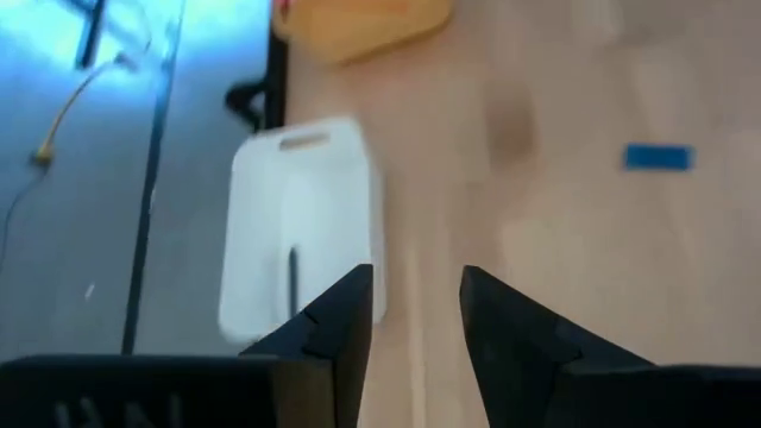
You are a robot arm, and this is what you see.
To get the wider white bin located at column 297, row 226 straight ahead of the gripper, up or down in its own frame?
down
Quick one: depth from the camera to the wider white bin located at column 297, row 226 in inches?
17.1
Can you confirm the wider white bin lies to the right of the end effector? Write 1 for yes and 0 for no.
0
